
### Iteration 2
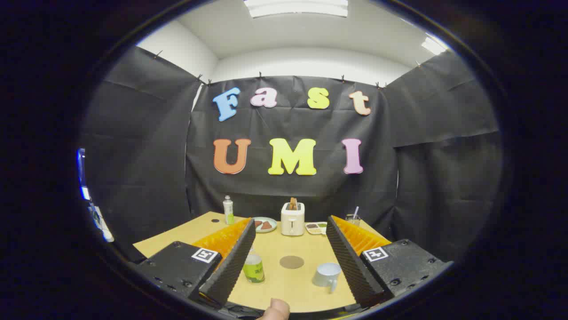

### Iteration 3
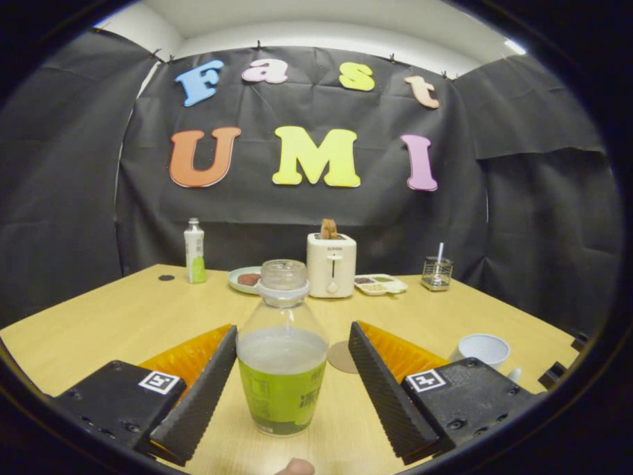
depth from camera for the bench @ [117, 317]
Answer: 0.26 m
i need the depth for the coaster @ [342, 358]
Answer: 0.27 m
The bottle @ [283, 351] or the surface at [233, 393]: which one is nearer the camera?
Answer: the bottle @ [283, 351]
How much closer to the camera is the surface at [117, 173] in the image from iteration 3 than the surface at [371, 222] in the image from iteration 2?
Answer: 0.28 m
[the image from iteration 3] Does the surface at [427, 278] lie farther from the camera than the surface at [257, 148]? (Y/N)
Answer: N
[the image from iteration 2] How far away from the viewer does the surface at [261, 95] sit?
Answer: 1.10 m
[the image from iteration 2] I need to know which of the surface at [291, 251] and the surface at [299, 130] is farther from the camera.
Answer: the surface at [299, 130]
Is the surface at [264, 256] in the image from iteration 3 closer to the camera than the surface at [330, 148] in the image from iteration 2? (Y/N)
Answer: Y
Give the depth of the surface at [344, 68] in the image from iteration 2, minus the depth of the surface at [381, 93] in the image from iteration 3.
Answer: 0.28 m
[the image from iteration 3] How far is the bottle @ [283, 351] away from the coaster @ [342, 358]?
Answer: 0.21 m
